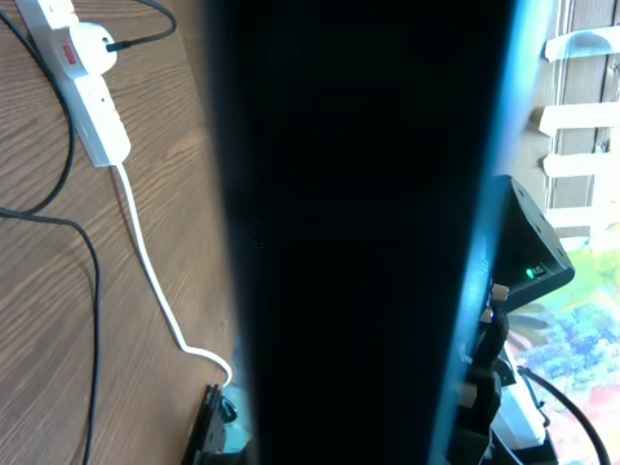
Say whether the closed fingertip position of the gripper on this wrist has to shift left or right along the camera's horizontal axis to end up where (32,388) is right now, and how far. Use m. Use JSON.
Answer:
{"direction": "left", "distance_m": 0.245}

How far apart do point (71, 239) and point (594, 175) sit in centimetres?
104.3

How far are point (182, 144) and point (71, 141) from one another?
0.307m

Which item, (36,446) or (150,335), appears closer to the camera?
(36,446)

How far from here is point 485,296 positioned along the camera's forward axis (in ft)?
0.769

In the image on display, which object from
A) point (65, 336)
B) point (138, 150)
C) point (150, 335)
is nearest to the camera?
point (65, 336)

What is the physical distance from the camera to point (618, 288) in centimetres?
109.4

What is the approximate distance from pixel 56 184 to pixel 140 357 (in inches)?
9.35

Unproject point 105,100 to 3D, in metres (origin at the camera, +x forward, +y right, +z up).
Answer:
(0.496, -0.239, 0.155)

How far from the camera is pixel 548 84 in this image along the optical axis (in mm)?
853

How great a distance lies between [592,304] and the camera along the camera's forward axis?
44.16 inches

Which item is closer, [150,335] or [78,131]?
[78,131]

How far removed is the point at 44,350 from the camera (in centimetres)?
39.1

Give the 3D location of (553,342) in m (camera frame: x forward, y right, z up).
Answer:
(1.200, 0.714, -0.323)

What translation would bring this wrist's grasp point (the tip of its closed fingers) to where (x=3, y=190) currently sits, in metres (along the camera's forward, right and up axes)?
(0.276, -0.269, 0.071)

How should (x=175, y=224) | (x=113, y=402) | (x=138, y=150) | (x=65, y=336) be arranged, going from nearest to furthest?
(x=65, y=336) → (x=113, y=402) → (x=138, y=150) → (x=175, y=224)

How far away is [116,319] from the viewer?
50.3 cm

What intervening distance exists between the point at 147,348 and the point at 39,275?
201mm

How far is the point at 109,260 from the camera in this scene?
505mm

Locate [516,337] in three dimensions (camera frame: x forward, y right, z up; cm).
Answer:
(119.5, 59.8, -30.5)

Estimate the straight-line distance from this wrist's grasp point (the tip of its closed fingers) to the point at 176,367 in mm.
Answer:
591

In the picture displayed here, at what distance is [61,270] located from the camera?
427mm

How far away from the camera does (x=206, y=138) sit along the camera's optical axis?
34.88 inches

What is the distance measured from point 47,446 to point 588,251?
3.809 ft

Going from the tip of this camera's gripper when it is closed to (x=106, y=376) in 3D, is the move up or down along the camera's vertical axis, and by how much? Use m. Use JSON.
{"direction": "down", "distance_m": 0.126}

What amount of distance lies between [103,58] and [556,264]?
1.534 feet

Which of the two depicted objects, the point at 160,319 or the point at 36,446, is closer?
the point at 36,446
